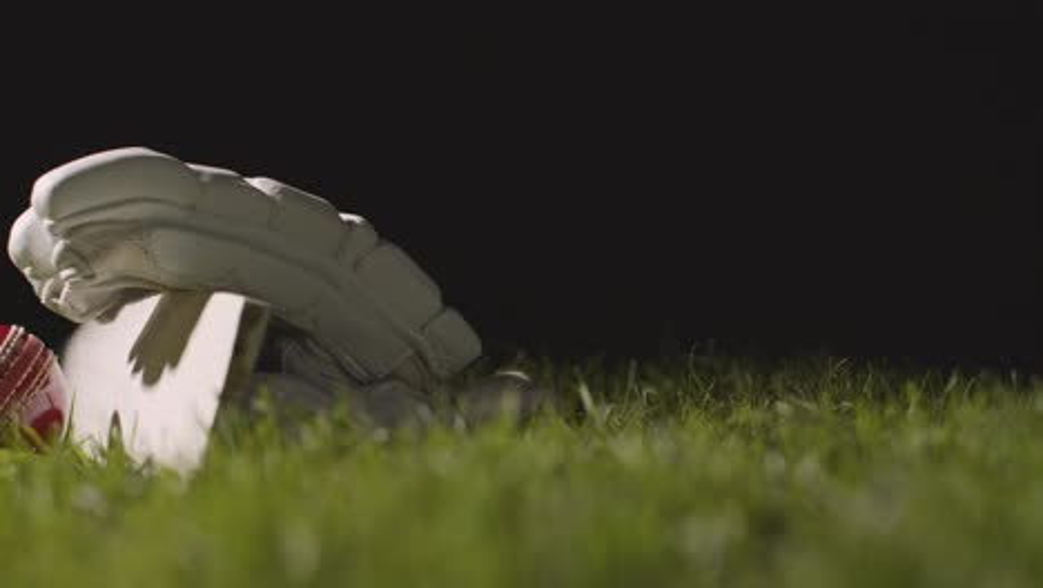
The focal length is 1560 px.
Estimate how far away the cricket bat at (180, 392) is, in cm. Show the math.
Edges: (62, 366), (254, 366)
Actual size ≈ 25.7 cm
Size in pixels = 254 - 62 = 192 px
Depth = focal length * actual size / size in pixels = 1560 * 25.7 / 192 = 208.8 cm
